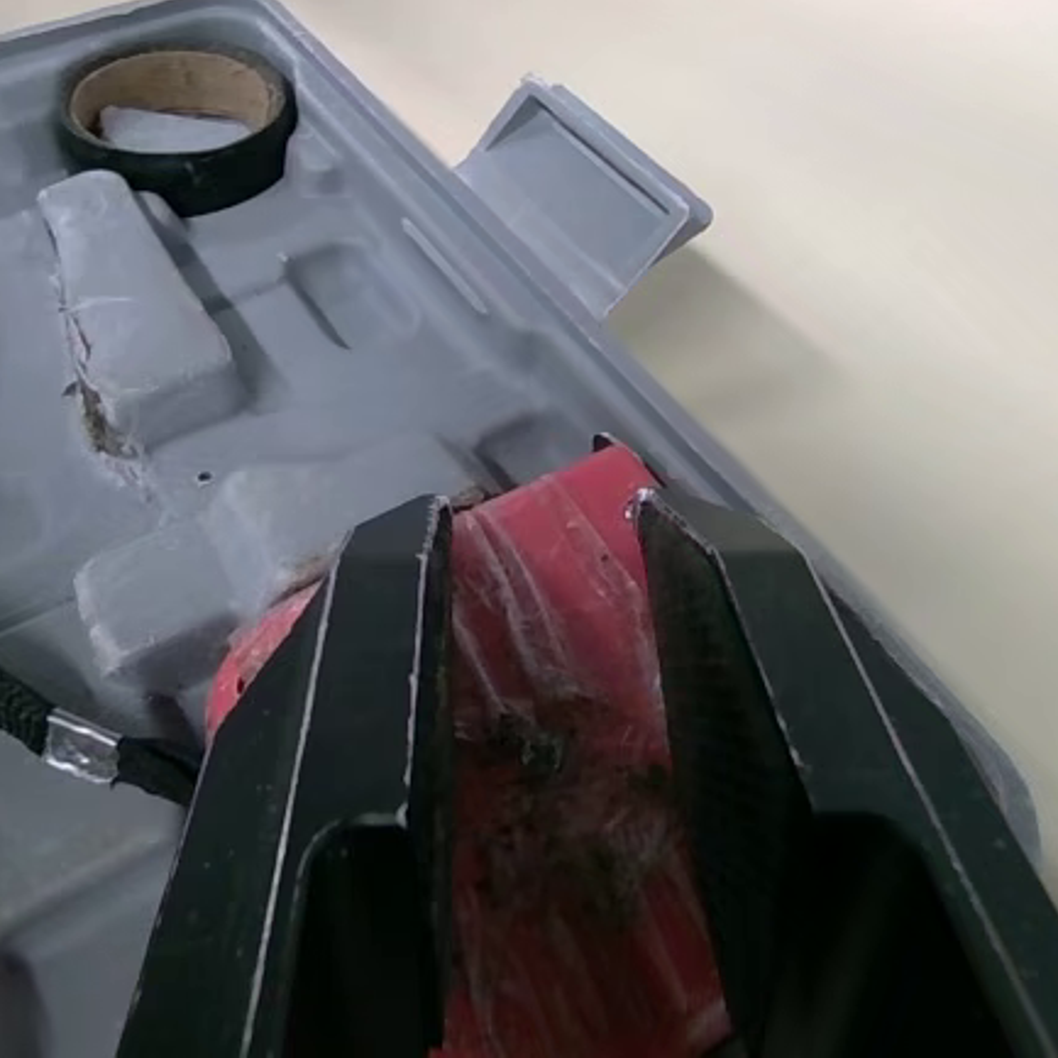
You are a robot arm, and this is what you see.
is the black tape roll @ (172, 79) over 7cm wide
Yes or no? No.
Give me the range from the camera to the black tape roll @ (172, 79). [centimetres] Around 17.2cm.
